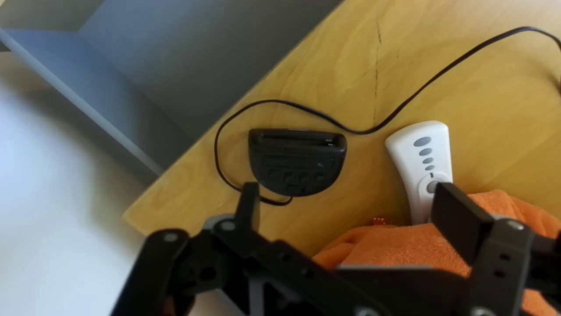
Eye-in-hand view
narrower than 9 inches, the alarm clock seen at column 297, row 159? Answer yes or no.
Yes
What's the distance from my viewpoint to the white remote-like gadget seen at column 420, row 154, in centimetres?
The distance from the camera to the white remote-like gadget seen at column 420, row 154 is 32.4 centimetres.
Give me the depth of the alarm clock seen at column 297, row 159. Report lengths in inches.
The distance from the camera to the alarm clock seen at column 297, row 159 is 12.3 inches.
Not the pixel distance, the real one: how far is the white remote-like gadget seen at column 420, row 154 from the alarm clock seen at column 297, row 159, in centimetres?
The distance of the white remote-like gadget seen at column 420, row 154 from the alarm clock seen at column 297, row 159 is about 12.5 centimetres.
